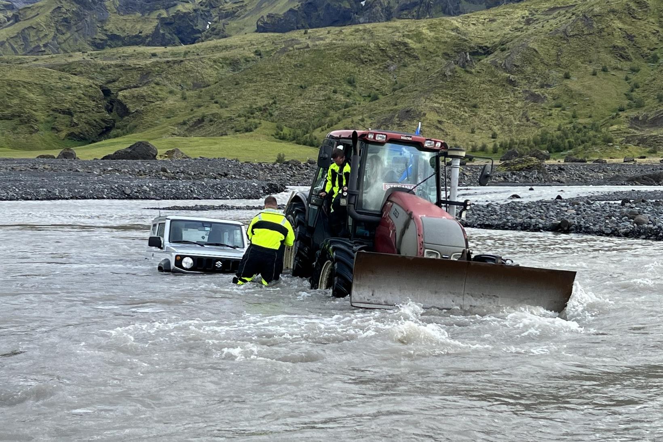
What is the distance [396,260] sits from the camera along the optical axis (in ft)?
29.9

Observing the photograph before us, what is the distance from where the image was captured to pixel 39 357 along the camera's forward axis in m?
7.51

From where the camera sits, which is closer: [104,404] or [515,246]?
[104,404]

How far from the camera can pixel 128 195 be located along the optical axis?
117 feet

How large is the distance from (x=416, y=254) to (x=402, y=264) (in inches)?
14.8

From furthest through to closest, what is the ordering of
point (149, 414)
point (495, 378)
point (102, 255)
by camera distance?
1. point (102, 255)
2. point (495, 378)
3. point (149, 414)

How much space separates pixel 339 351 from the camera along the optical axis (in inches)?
310

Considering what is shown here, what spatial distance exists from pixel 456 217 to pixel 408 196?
28.6 inches

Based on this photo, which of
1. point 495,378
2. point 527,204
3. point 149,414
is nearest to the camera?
point 149,414

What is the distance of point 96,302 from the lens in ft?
35.4

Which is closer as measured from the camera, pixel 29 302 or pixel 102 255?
pixel 29 302

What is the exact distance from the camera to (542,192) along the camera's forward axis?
40.8 m

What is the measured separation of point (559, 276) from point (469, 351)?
7.14 ft

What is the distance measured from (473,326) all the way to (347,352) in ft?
6.26

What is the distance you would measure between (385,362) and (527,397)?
5.14 ft

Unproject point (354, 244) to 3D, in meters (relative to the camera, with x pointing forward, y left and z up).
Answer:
(10.41, -0.31, -0.32)

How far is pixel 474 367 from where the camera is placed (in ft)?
24.1

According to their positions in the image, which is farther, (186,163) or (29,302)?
(186,163)

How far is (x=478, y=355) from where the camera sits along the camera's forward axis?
782 cm

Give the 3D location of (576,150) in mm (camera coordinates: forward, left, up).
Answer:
(70875, -22790, 6576)

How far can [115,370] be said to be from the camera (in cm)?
698

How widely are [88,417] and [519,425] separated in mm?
3201

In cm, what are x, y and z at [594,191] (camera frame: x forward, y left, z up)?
(3991, -1376, 154)
